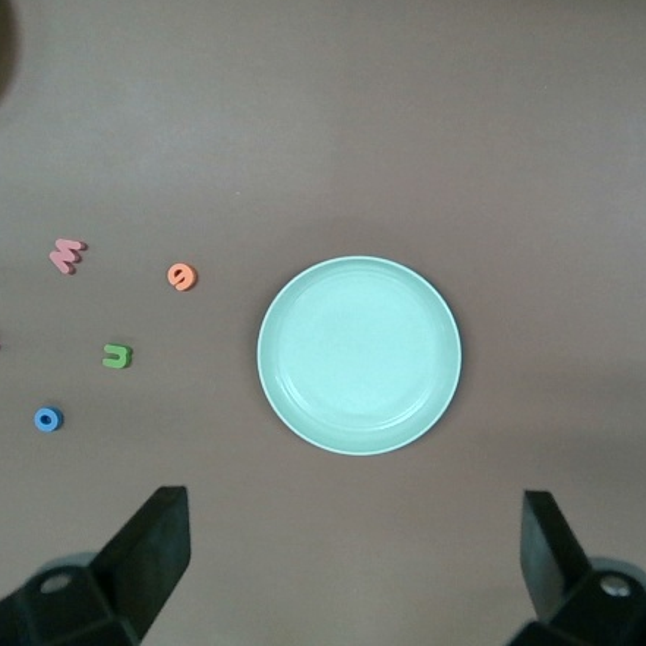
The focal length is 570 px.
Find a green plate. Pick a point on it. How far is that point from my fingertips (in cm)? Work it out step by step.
Where the fingertips would meet: at (360, 503), depth ≈ 16.4 cm
Green plate: at (359, 358), depth ≈ 57.0 cm
Ahead = object depth − fingertip depth = 57.0 − 16.4 = 40.6 cm
Right of the fingertips ≈ -2.7 cm
Down from the fingertips ≈ 0.2 cm
Straight-line distance = √(ahead² + right² + down²) = √(40.6² + (-2.7)² + 0.2²) = 40.7 cm
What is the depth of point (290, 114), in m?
0.548
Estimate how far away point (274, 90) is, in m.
0.546
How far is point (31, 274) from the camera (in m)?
0.573
